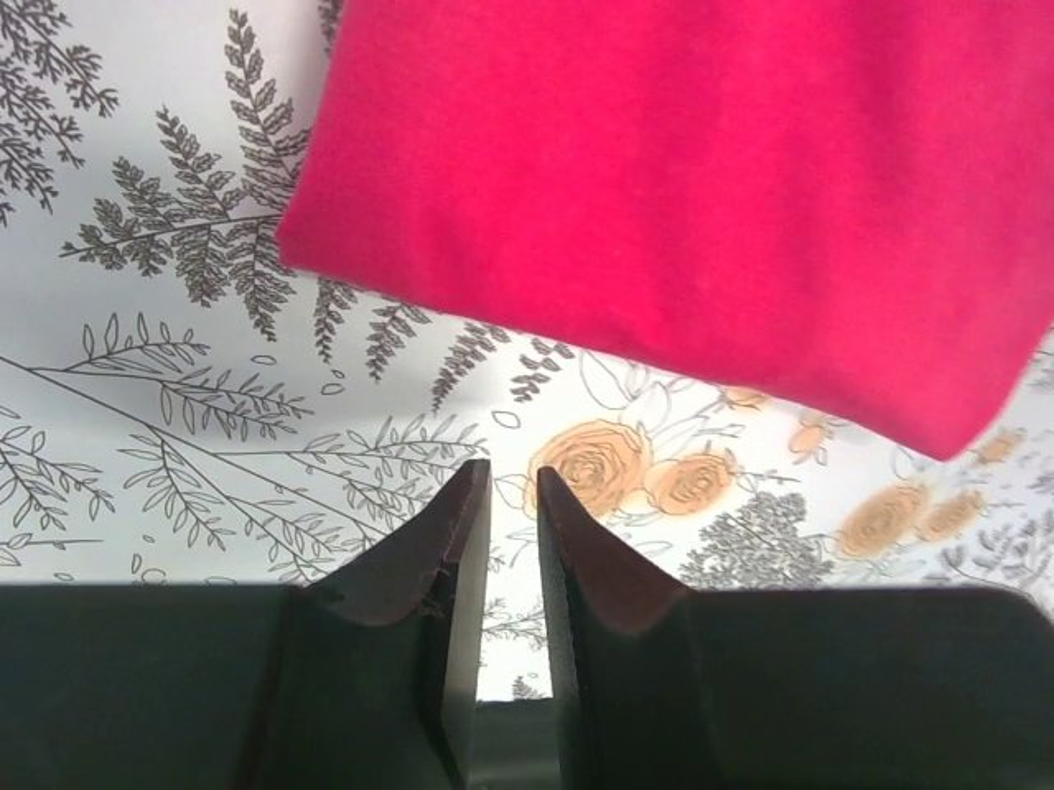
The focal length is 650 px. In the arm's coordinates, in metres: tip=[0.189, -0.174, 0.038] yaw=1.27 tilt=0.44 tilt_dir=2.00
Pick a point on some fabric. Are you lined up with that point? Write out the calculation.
Fabric: at (784, 198)
Spot straight below the gripper: (477, 419)
Offset right in the image ≈ 0.065 m
Offset up in the image ≈ 0.057 m
Image right, in the arm's axes = (cos(yaw), sin(yaw)) = (cos(1.27), sin(1.27)) = (0.296, 0.955)
Image up, in the arm's axes = (-sin(yaw), cos(yaw)) = (-0.955, 0.296)
Move = offset right × image right + offset up × image up = 0.065 × (0.296, 0.955) + 0.057 × (-0.955, 0.296) = (-0.035, 0.079) m
Target = tip + move = (0.189, -0.174) + (-0.035, 0.079) = (0.154, -0.095) m
Length of the move = √((-0.035)² + 0.079²) = 0.086 m
Lined up (within 0.02 m)? 0.086 ≥ 0.02, so no
